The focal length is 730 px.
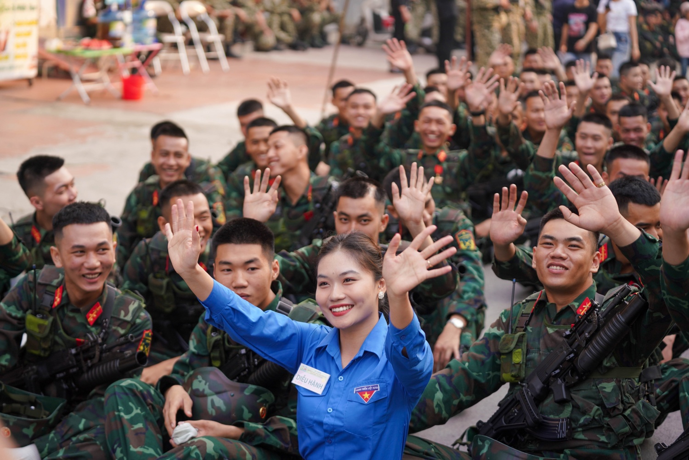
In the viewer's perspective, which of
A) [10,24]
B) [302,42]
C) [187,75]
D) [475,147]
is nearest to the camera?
[475,147]

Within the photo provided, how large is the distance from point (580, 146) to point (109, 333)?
3353 millimetres

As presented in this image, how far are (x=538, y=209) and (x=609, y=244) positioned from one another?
1.25 m

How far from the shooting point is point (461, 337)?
3.86 metres

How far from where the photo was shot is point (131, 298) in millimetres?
3441

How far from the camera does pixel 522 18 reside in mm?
14055

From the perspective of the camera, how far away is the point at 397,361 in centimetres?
210

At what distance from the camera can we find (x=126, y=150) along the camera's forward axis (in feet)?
27.7

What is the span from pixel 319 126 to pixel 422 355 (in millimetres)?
5286

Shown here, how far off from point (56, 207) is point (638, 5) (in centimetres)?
1077

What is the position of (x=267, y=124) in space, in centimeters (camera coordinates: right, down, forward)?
(-60, -82, 572)

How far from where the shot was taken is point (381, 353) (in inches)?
93.3

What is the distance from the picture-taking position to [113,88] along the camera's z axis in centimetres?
1143

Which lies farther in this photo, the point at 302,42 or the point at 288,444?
the point at 302,42

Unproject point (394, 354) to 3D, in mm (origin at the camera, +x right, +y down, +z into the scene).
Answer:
(144, 354, 2094)

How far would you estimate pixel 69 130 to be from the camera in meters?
8.98

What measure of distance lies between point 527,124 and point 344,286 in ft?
14.5

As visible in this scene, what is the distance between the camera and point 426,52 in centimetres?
1727

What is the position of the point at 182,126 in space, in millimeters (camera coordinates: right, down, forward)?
(-2081, -1331, 9406)

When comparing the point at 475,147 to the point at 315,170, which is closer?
the point at 475,147

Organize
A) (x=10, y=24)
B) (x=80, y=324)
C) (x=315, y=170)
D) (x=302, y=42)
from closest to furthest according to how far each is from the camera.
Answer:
(x=80, y=324)
(x=315, y=170)
(x=10, y=24)
(x=302, y=42)

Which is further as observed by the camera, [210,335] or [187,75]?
[187,75]

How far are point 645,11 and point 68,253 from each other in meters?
11.0
